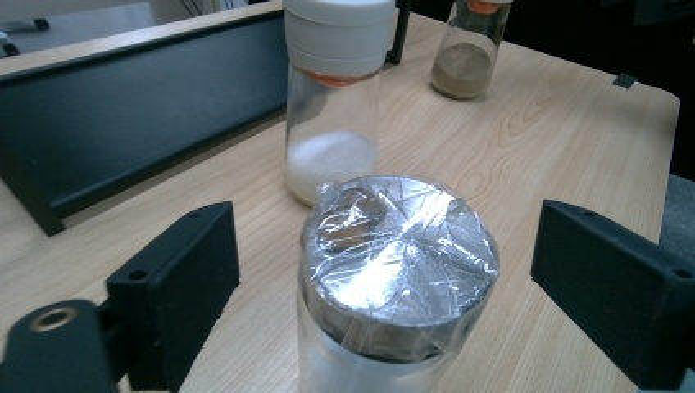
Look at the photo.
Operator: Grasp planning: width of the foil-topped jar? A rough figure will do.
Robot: 51 millimeters.
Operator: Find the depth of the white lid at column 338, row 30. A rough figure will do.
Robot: 163 millimeters.
